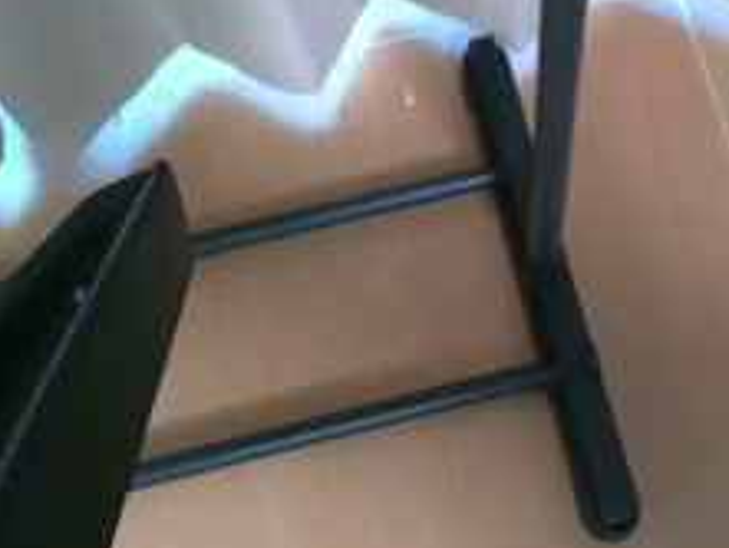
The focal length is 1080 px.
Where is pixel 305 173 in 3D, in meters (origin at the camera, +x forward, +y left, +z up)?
(0.904, 0.046, 0.084)

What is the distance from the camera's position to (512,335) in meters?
0.828

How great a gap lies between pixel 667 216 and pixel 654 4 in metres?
0.203

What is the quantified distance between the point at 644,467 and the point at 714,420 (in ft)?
0.209

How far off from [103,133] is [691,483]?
0.550 m

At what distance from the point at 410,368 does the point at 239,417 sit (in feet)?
0.436

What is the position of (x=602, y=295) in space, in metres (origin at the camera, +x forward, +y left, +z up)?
(0.834, -0.187, -0.016)

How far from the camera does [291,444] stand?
2.656 feet

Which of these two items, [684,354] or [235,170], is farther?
[235,170]

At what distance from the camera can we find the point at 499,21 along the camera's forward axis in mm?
860

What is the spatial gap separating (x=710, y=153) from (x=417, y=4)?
27.5 centimetres

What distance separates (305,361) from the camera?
84.5 cm

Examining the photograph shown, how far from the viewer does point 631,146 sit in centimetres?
87.5

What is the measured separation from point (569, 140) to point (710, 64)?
34.8 cm

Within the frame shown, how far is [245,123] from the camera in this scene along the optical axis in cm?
92.7

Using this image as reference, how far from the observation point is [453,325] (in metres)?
0.839

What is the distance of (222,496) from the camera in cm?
81.7

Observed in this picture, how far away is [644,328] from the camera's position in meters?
0.819

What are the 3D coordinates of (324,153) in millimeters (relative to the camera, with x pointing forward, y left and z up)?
(908, 30, 101)
